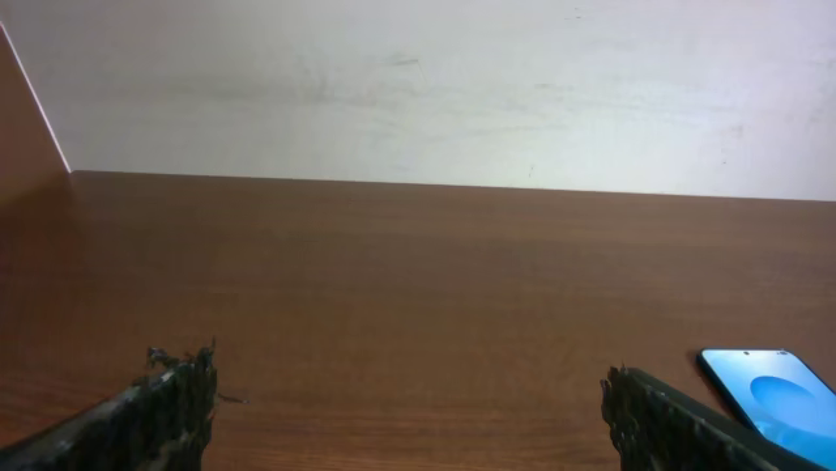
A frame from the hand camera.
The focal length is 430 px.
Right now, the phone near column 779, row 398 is 334 millimeters from the gripper tips.
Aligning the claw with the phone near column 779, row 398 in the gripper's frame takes 254 millimeters to the right and 161 millimeters down.
